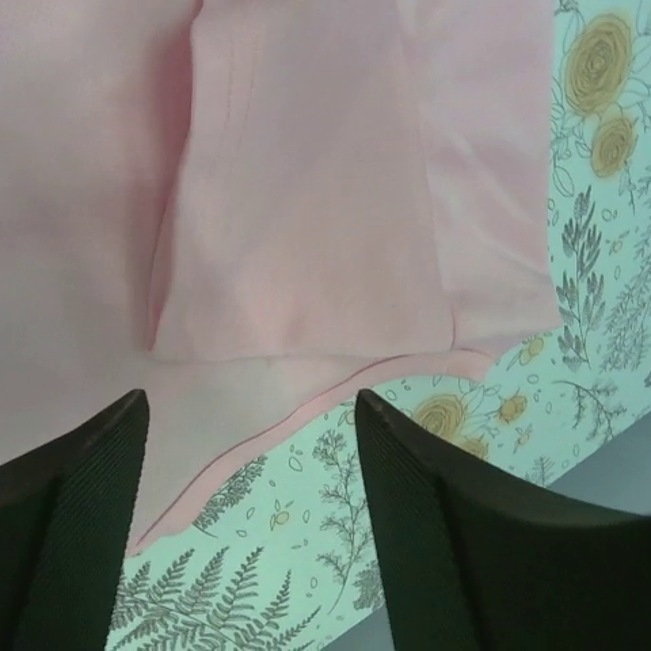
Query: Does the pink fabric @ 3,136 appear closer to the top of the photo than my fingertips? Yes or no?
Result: Yes.
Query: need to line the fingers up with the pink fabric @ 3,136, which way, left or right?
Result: Left.
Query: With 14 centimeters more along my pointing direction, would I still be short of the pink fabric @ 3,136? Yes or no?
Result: No.
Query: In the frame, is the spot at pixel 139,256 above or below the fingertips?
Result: Above.
